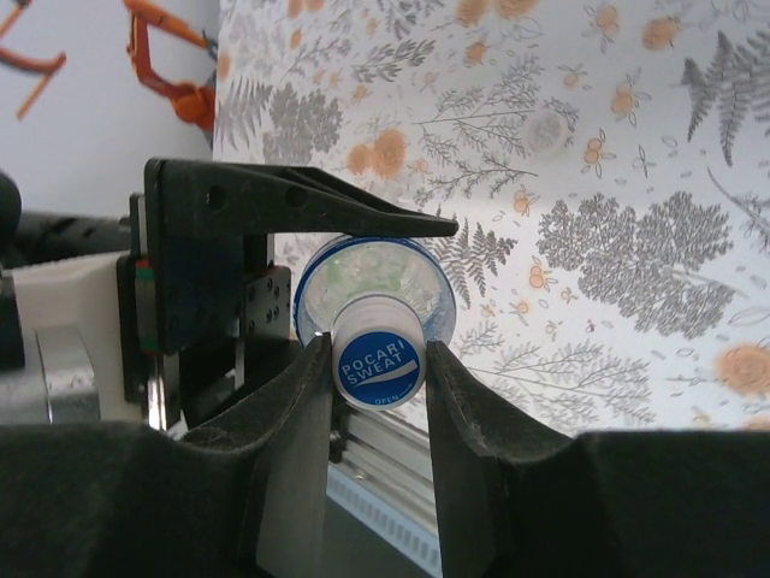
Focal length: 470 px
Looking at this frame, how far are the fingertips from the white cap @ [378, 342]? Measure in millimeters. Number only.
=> 16
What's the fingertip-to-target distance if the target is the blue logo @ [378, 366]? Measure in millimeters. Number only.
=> 15
